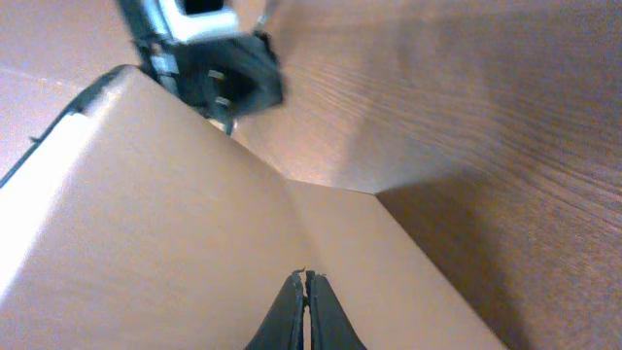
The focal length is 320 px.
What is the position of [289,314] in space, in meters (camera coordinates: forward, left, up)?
(0.067, 0.004, -0.030)

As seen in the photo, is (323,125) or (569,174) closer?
(569,174)

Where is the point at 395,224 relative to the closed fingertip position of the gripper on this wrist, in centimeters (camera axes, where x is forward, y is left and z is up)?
(17.3, -7.4, -0.8)

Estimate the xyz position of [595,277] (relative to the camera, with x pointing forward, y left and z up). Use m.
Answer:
(0.150, -0.138, -0.050)

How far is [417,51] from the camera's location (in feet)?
0.935

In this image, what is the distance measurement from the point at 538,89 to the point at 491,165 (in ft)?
0.170

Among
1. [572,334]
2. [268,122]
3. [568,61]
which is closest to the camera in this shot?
[572,334]

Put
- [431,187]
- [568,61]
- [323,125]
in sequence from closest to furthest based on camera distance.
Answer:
[568,61] < [431,187] < [323,125]

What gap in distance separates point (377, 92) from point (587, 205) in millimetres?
211

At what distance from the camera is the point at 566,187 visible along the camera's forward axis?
166mm

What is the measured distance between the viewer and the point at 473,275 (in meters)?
0.204

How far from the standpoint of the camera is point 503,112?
0.204m

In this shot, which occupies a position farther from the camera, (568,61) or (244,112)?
(244,112)

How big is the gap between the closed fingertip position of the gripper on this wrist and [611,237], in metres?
0.152

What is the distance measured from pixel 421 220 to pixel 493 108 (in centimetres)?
9.7

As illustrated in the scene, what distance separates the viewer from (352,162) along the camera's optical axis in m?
0.350

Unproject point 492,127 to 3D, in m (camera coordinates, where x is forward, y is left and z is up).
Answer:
(0.209, -0.123, 0.031)

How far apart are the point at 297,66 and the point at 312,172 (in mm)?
220

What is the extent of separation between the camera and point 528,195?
0.183m

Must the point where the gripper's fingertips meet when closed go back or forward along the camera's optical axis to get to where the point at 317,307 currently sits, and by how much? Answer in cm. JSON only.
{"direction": "back", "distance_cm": 2.4}

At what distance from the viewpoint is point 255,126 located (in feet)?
2.389

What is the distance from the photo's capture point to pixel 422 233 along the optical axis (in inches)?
9.74

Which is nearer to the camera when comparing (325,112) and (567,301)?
(567,301)

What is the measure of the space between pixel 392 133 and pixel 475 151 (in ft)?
0.301

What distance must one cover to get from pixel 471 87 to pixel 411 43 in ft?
0.299

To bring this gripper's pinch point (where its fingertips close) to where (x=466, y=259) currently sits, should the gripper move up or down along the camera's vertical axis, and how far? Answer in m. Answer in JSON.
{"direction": "down", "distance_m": 0.023}

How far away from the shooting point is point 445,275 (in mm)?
223
